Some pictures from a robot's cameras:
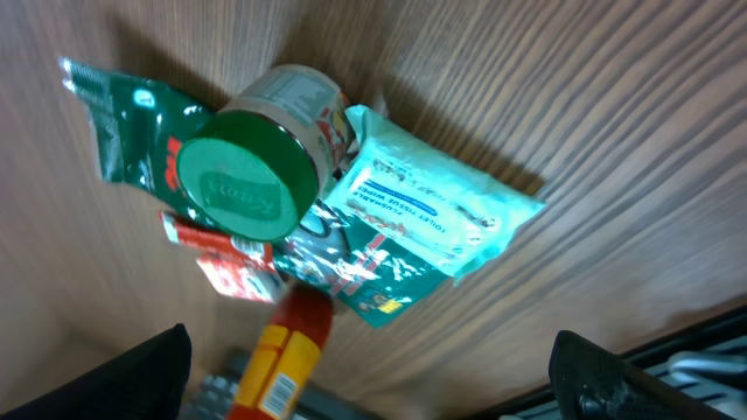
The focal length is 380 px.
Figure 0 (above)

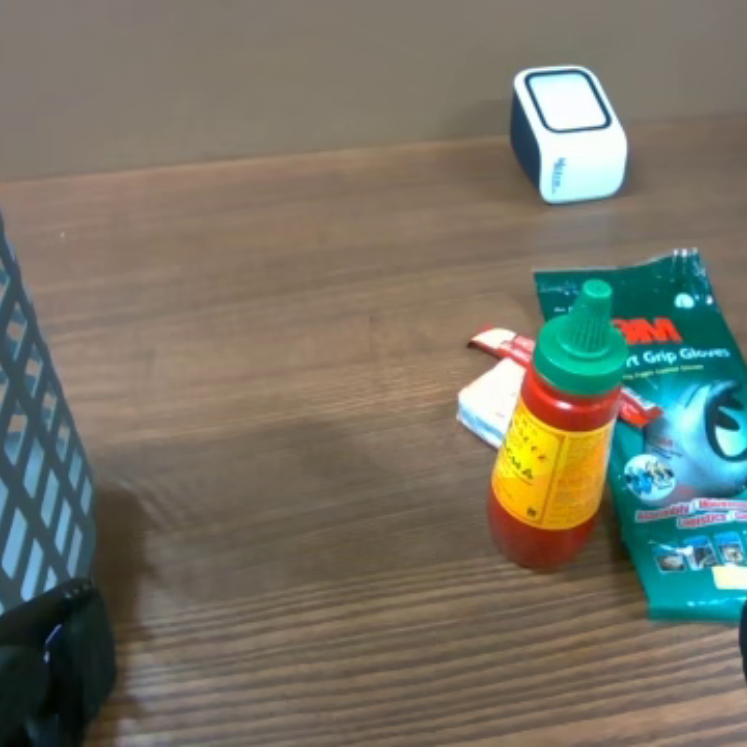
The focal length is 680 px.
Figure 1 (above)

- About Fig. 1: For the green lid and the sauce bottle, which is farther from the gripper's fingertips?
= sauce bottle
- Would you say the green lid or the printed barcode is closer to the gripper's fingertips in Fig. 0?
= green lid
